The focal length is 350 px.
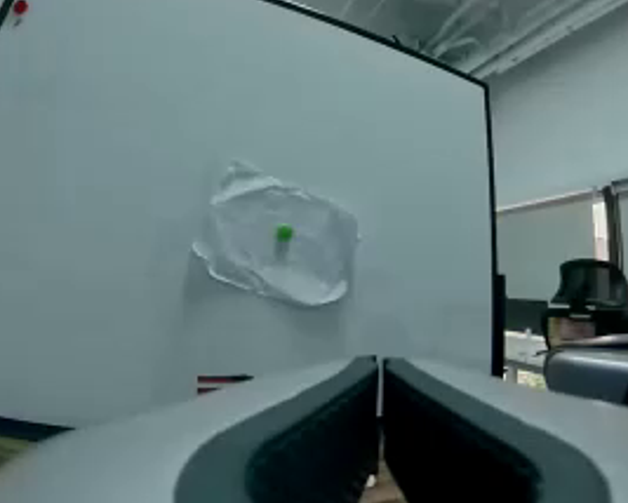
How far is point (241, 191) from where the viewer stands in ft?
2.108

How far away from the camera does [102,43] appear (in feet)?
1.825

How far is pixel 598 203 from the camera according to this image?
1.926m

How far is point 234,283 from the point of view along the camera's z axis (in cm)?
63.6

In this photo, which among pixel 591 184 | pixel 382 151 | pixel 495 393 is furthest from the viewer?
pixel 591 184

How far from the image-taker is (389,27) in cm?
281.2

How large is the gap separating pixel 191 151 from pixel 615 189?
248.5cm

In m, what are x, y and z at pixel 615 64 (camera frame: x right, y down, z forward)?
(2.057, -1.234, 1.678)

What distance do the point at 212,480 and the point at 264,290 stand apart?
60.4cm

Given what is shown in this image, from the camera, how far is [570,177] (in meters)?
2.130

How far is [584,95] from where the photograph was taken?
1.950m

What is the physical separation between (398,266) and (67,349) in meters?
0.635

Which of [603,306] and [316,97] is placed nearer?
[316,97]

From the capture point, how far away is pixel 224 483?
55 millimetres

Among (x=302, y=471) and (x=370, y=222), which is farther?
(x=370, y=222)

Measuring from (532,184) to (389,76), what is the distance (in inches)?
90.52

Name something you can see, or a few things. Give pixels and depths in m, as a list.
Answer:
- sheet (278, 238): 0.667 m

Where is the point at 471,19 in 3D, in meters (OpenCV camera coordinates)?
(1.239, -1.861, 2.283)
